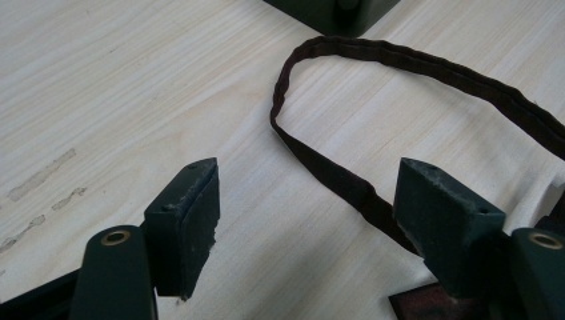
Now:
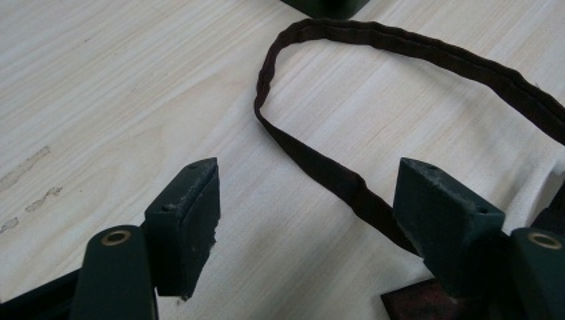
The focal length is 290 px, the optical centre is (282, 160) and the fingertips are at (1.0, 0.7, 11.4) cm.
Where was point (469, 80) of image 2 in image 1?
[472, 96]
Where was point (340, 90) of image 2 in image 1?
[351, 102]
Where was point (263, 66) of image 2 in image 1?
[278, 78]
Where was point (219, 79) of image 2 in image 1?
[236, 90]
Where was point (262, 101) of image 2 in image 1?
[277, 111]
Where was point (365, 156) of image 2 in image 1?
[374, 165]
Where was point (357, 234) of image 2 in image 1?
[366, 238]
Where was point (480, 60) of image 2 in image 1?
[482, 78]
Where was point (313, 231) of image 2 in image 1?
[325, 234]
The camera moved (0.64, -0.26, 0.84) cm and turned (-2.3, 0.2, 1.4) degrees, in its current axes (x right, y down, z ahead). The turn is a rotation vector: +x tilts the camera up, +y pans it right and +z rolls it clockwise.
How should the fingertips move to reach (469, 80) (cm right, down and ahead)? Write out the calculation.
Same point in image 1: (472, 96)
Lens distortion: small
With the camera's turn undone = (472, 96) rotated by (2.3, -0.2, -1.4) degrees = (471, 79)
Parallax in x = 471 - 469 = 2 px, too small to triangulate
Estimated depth ≈ 15.8 cm
Right of the camera = (x - centre x) * depth / focal length = (469 - 282) * 15.8 / 290 = 10.2 cm
Down from the camera = (y - centre y) * depth / focal length = (80 - 160) * 15.8 / 290 = -4.4 cm
Offset = (right, down, depth) - fingertips = (10.2, -4.4, 15.8) - (1.0, 0.7, 11.4) = (9.2, -5.1, 4.4) cm
If I closed now, would that point be between the fingertips? no
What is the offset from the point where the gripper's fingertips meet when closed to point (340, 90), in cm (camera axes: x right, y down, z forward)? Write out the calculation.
Same point in image 1: (351, 102)
Lens distortion: small
With the camera's turn undone = (351, 102) rotated by (2.3, -0.2, -1.4) degrees = (349, 88)
Parallax in x = 349 - 340 = 9 px, too small to triangulate
Estimated depth ≈ 15.9 cm
Right of the camera = (x - centre x) * depth / focal length = (340 - 282) * 15.9 / 290 = 3.2 cm
Down from the camera = (y - centre y) * depth / focal length = (90 - 160) * 15.9 / 290 = -3.8 cm
Offset = (right, down, depth) - fingertips = (3.2, -3.8, 15.9) - (1.0, 0.7, 11.4) = (2.2, -4.5, 4.5) cm
If I closed now, would that point be between the fingertips? no
